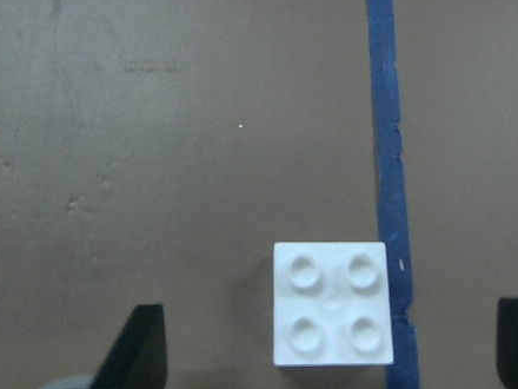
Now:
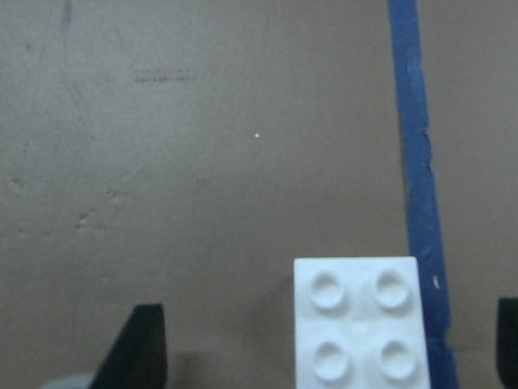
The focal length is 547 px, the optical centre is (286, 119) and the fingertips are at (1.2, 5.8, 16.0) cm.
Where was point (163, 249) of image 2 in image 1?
[149, 231]
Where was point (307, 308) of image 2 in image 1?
[285, 287]
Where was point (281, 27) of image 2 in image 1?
[265, 23]
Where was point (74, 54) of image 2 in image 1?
[64, 43]
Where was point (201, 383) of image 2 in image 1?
[184, 355]
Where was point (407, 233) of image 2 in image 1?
[377, 220]
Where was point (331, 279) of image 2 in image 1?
[308, 262]
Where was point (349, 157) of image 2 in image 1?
[325, 148]
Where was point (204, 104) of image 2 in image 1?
[190, 95]
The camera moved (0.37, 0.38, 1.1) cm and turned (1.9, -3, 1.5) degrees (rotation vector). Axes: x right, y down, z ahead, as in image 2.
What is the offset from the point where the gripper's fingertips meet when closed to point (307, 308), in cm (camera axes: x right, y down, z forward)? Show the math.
Same point in image 1: (285, 287)
Lens distortion: small
Corrected for the turn = (285, 287) rotated by (-1.9, 3, -1.5) degrees = (319, 307)
Shift in x = 319 - 307 = 12 px
Pixels from centre = 319 - 286 = 33 px
Depth = (focal length * move right - pixels from centre * move ahead) / shift = (547 * 0.37 - 33 * 1.1) / 12 = (202.39 - 36.3) / 12 = 166.09 / 12 = 13.8 cm
Right of the camera = (x - centre x) * depth / focal length = (307 - 286) * 13.8 / 547 = 0.5 cm
Down from the camera = (y - centre y) * depth / focal length = (308 - 119) * 13.8 / 547 = 4.8 cm
Offset = (right, down, depth) - fingertips = (0.5, 4.8, 13.8) - (1.2, 5.8, 16.0) = (-0.7, -1.0, -2.2) cm
Would the fingertips close on that exact spot? maybe
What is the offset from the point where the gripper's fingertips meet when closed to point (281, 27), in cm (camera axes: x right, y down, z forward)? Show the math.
Same point in image 1: (265, 23)
Lens distortion: small
Corrected for the turn = (265, 23) rotated by (-1.9, 3, -1.5) degrees = (291, 42)
Shift in y = 42 - 27 = 15 px
Pixels from centre = 42 - 119 = -77 px
Depth = (focal length * move down - pixels from centre * move ahead) / shift = (547 * 0.38 - (-77) * 1.1) / 15 = (207.86 - (-84.7)) / 15 = 292.56 / 15 = 19.5 cm
Right of the camera = (x - centre x) * depth / focal length = (281 - 286) * 19.5 / 547 = -0.2 cm
Down from the camera = (y - centre y) * depth / focal length = (27 - 119) * 19.5 / 547 = -3.3 cm
Offset = (right, down, depth) - fingertips = (-0.2, -3.3, 19.5) - (1.2, 5.8, 16.0) = (-1.4, -9.1, 3.5) cm
Would the fingertips close on that exact spot? no
